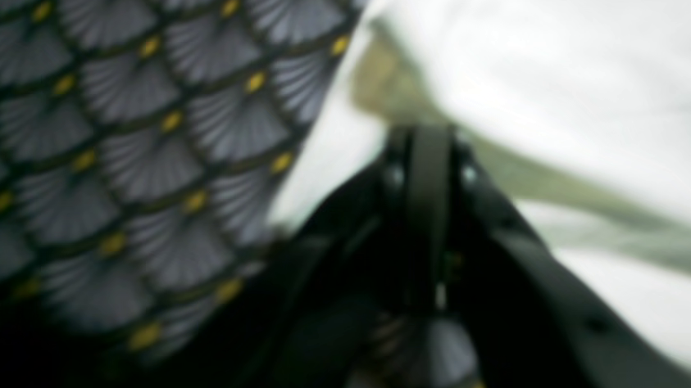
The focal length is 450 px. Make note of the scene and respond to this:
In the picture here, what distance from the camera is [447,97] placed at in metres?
0.13

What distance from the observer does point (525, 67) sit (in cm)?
12.4

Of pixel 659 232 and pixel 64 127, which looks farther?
pixel 64 127

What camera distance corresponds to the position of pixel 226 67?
140mm

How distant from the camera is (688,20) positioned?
11.6cm

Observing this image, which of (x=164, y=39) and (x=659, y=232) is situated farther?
(x=164, y=39)

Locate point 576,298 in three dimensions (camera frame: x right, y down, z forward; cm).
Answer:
(3.4, 1.6, 6.2)

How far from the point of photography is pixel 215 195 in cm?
13.6

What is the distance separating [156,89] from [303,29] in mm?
48

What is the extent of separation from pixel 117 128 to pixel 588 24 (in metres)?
0.14

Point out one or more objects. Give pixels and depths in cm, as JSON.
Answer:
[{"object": "white fabric", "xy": [663, 48], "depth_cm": 11.7}]

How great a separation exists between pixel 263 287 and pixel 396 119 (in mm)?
73

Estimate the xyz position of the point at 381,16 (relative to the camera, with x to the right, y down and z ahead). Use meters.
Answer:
(0.011, -0.054, 0.134)

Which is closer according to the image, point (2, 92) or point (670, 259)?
point (670, 259)

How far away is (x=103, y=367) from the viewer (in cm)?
13.5

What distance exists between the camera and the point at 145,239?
0.14 metres

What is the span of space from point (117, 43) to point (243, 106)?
4.5 cm

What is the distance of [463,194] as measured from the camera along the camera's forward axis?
92 mm
